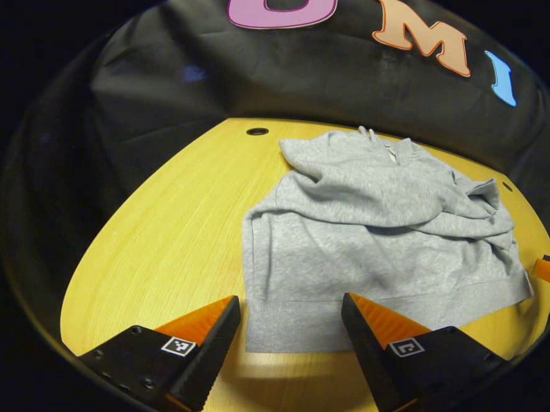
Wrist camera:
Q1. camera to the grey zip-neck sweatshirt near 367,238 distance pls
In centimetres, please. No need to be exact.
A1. Estimated at 18 centimetres.

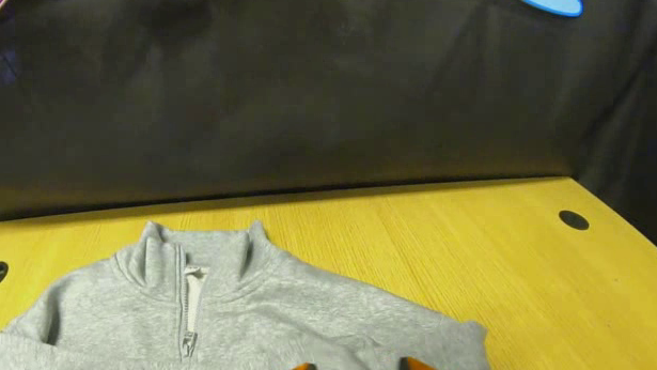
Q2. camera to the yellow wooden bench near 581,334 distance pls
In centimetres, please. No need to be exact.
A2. Estimated at 25 centimetres.

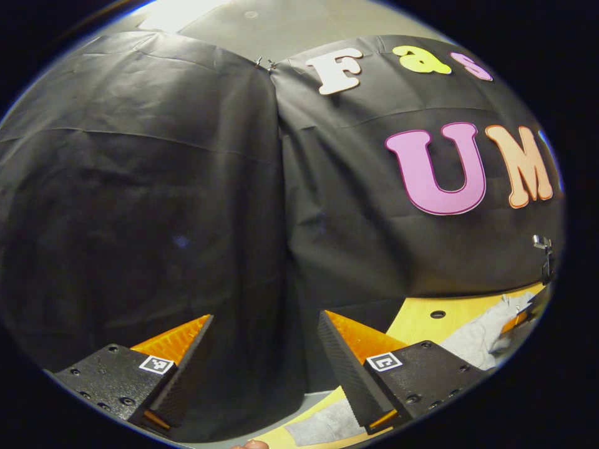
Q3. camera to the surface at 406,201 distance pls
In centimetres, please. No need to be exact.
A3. Estimated at 56 centimetres.

